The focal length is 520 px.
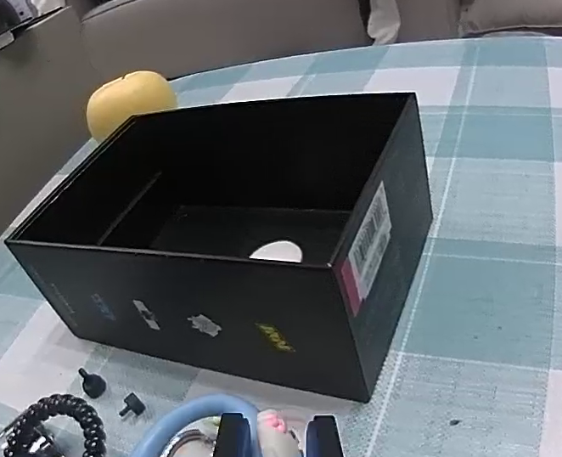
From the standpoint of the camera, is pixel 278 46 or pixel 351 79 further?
pixel 278 46

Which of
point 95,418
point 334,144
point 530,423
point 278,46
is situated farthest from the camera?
point 278,46

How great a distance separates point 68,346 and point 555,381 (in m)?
0.24

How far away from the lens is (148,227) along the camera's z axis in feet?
1.04

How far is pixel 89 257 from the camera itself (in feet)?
0.68

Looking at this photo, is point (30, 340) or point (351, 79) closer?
point (30, 340)

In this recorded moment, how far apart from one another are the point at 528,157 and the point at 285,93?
230 millimetres

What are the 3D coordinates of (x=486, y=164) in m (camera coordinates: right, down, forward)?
(0.121, -0.040, 0.293)

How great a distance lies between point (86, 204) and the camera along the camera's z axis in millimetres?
276

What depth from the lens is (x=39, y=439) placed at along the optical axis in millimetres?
206

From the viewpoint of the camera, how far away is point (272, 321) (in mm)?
185

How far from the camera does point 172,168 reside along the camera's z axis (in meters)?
0.32

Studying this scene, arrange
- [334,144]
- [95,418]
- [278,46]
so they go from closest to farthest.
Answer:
[95,418], [334,144], [278,46]

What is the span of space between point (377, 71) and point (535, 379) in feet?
1.07

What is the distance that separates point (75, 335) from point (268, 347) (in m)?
0.13

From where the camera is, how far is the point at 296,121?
265mm

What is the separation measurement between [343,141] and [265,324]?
113 millimetres

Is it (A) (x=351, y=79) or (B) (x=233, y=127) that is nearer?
(B) (x=233, y=127)

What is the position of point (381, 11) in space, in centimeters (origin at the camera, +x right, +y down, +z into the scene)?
(24.8, -54.8, 121.6)

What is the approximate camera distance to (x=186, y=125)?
0.963 feet

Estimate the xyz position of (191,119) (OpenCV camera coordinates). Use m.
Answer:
(-0.050, -0.062, 0.289)

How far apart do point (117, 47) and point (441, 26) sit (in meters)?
1.01

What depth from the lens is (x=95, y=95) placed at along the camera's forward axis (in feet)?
1.32
